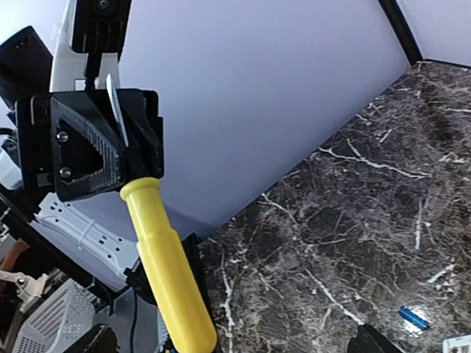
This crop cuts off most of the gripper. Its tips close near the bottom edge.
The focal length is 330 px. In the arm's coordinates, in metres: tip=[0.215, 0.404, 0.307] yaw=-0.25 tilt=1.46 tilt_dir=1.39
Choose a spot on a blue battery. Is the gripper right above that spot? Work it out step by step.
Blue battery: at (404, 311)
Going straight down, the gripper lands: below the image
Offset right in the image ≈ 0.038 m
Offset up in the image ≈ 0.140 m
Image right, in the arm's axes = (cos(yaw), sin(yaw)) = (cos(-0.25), sin(-0.25)) = (0.969, -0.247)
Image up, in the arm's axes = (-sin(yaw), cos(yaw)) = (0.247, 0.969)
Move = offset right * image right + offset up * image up = 0.038 * (0.969, -0.247) + 0.140 * (0.247, 0.969) = (0.071, 0.126) m
New position = tip + move = (0.215, 0.404) + (0.071, 0.126) = (0.286, 0.530) m
Distance to move = sqrt(0.071^2 + 0.126^2) = 0.145 m
Lined up (within 0.02 m)? 0.145 >= 0.02, so no
